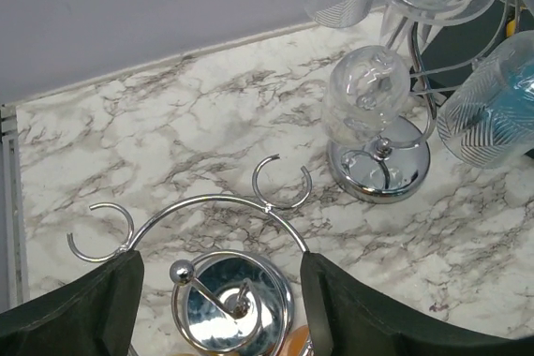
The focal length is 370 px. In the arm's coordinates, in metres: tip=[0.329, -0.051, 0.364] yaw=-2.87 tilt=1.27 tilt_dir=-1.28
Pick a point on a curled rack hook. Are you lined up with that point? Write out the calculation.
Curled rack hook: at (116, 207)
Spot straight below the gripper: (244, 329)
Error right in the image ~ -0.184 m
Error up in the image ~ 0.170 m
Image right, in the arm's axes = (cos(yaw), sin(yaw)) = (cos(-2.87), sin(-2.87)) = (-0.963, -0.268)
Image up, in the arm's axes = (-sin(yaw), cos(yaw)) = (0.268, -0.963)
Move = error right * image right + error up * image up = -0.184 * (-0.963, -0.268) + 0.170 * (0.268, -0.963) = (0.223, -0.114) m
New position = tip + move = (0.329, -0.051) + (0.223, -0.114) = (0.552, -0.165) m
Distance to move = sqrt(0.223**2 + (-0.114)**2) = 0.250 m
Lined up (within 0.02 m)? 0.250 >= 0.02, so no
